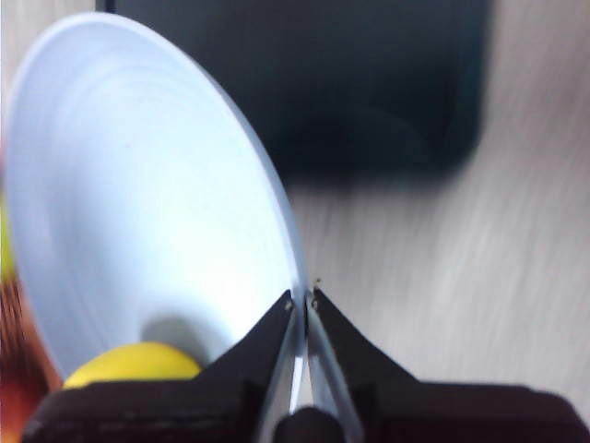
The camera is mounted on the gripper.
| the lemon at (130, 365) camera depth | 0.183 m |
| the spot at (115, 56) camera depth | 0.160 m |
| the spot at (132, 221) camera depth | 0.198 m |
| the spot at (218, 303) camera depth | 0.180 m |
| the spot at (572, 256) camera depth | 0.175 m |
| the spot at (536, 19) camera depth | 0.173 m |
